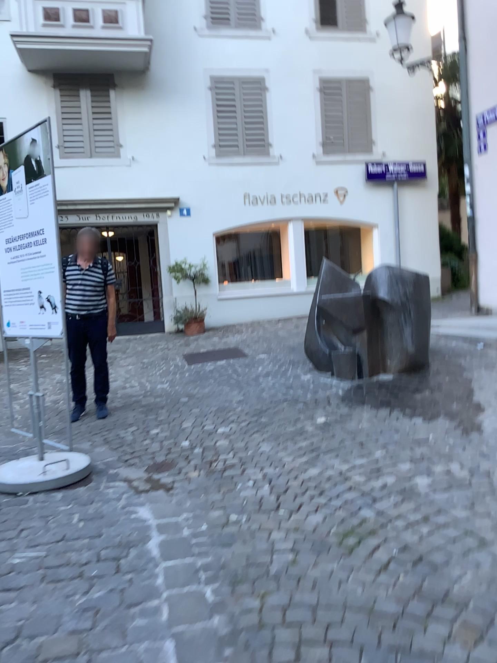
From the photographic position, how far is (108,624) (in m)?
2.02

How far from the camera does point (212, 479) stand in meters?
3.41

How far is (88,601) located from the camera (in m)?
2.18

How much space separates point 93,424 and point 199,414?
95cm

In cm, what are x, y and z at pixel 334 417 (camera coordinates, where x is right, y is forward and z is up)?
(68, 430, -73)

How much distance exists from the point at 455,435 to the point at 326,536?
1507 millimetres

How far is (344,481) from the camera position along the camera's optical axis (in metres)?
3.12

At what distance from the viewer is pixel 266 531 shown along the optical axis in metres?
2.66

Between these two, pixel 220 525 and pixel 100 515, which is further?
pixel 100 515

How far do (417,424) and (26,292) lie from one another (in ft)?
9.53

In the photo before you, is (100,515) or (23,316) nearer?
(100,515)

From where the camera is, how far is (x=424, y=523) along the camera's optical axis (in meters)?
2.59

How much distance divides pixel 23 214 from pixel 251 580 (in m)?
2.79

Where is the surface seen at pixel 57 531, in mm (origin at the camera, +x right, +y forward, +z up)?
(-979, 2818, -1062)

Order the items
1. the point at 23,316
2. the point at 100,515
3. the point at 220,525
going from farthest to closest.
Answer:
the point at 23,316, the point at 100,515, the point at 220,525

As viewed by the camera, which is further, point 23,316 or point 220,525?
point 23,316

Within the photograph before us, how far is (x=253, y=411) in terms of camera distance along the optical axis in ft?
15.4

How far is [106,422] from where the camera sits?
4.91 m

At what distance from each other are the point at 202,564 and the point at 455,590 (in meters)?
1.05

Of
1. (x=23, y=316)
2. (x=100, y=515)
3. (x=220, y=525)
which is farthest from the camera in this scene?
(x=23, y=316)

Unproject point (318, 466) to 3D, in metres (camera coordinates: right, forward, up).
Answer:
(0.44, 3.38, -0.87)

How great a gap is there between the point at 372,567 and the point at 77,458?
2.22m

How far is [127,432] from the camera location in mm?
4570
